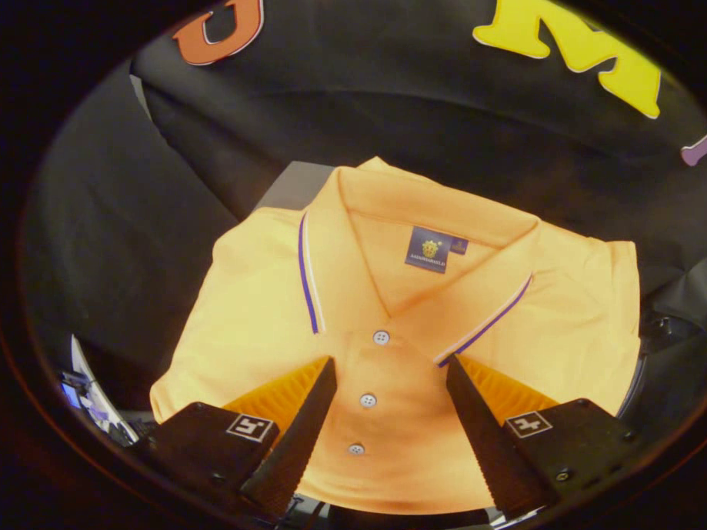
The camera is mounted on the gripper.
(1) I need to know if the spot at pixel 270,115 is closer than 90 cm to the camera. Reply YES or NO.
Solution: YES.
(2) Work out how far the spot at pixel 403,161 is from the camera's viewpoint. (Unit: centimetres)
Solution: 55.6 cm.
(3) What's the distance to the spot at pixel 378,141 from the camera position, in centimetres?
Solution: 51.9 cm.
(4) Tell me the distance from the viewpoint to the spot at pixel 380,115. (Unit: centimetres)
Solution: 43.7 cm.
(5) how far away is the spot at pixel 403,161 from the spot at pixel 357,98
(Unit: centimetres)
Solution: 22.1 cm.
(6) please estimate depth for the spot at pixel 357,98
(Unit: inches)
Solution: 15.9 in.
